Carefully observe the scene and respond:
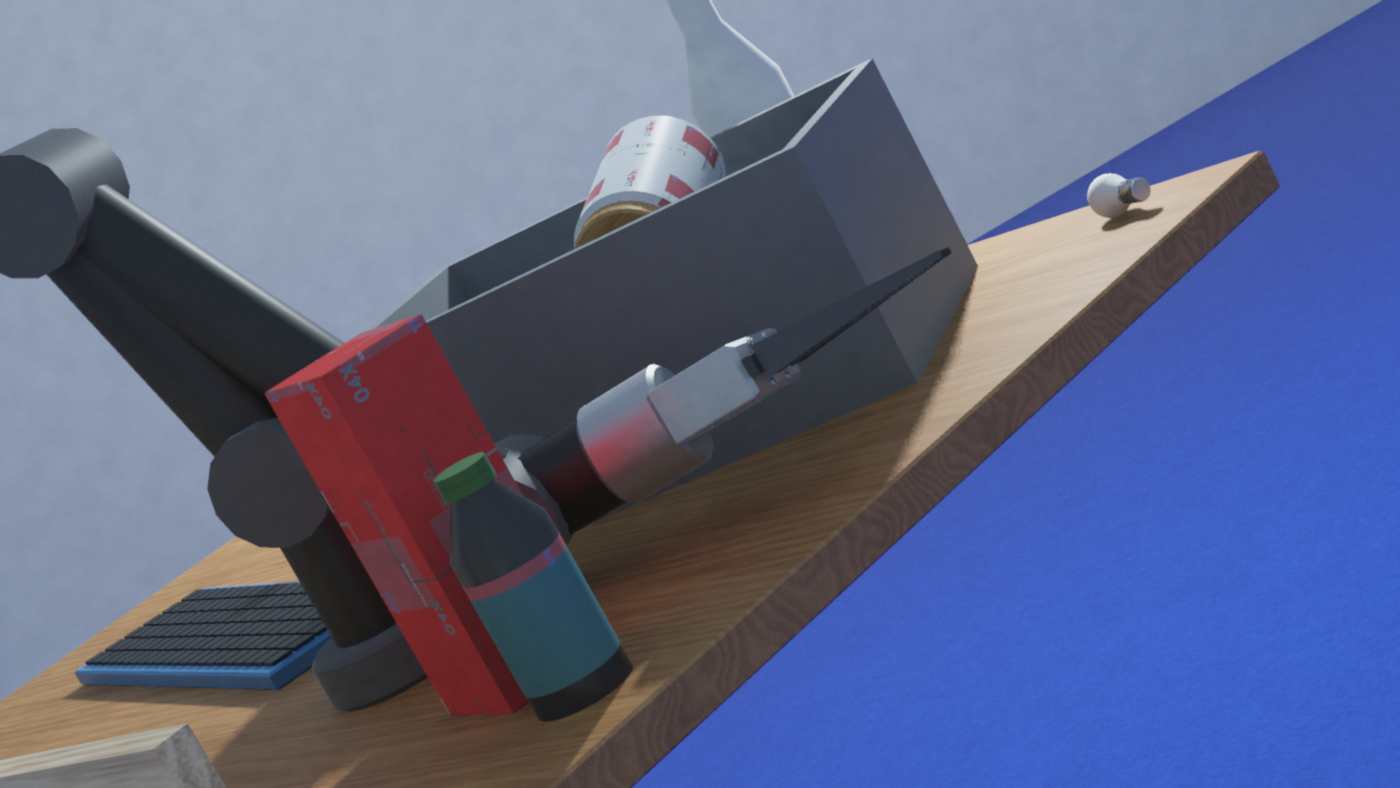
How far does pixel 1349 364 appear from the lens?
3.419m

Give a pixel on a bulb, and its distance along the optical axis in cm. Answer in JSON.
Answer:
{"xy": [1116, 194], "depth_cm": 173.6}

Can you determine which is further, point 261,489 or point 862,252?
point 862,252

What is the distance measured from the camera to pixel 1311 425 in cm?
326.8

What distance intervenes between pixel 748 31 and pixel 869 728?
100.13 inches

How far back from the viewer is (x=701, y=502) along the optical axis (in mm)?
1595

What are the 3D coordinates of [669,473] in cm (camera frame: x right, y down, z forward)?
(-1.8, 4.7, 148.7)

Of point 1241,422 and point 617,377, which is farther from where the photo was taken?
point 1241,422

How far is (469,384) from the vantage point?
1.681 meters

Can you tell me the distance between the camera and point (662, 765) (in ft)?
10.839

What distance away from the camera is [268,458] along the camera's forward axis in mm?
1500

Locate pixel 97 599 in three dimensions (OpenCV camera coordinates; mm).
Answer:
(-1206, 411, 5054)

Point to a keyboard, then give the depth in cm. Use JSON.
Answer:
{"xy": [218, 642], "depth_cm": 185.8}

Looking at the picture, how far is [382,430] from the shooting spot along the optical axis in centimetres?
134.1

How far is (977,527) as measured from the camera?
140.69 inches

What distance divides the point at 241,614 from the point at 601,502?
1.688 ft

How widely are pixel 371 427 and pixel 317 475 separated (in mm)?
69

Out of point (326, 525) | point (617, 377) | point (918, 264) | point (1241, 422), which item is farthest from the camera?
point (1241, 422)

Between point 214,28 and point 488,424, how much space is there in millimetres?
3524
